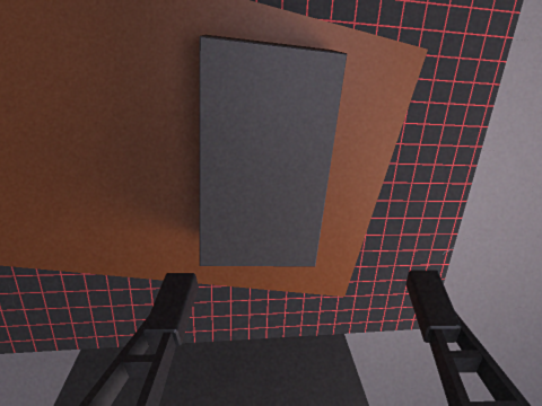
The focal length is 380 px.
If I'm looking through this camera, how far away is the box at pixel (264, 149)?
0.266 metres
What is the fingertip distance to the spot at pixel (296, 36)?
0.226 metres
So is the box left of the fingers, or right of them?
left
